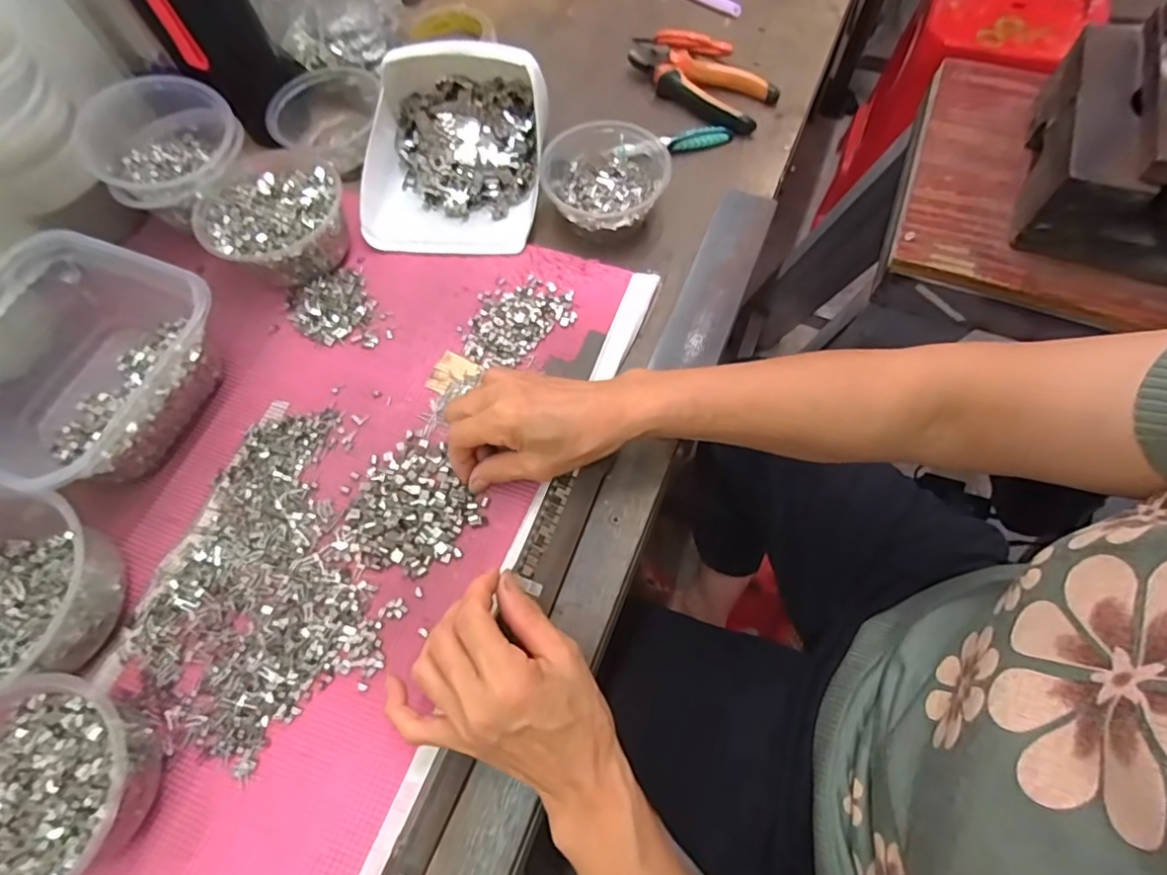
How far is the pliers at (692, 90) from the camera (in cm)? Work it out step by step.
Edges: (631, 48), (774, 104)
Actual span across the line of sight ≈ 15.1 cm
Span in pixels = √((774 - 631)² + (104 - 48)²) = 154 px
Focal length ≈ 580 px
Distance = focal length · actual span / span in pixels = 580 · 15.1 / 154 = 56.9 cm
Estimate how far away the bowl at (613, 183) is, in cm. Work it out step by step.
Edges: (540, 174), (671, 174)
Actual span across the line of sight ≈ 11.3 cm
Span in pixels = 671 - 540 = 131 px
Distance = focal length · actual span / span in pixels = 580 · 11.3 / 131 = 50.0 cm
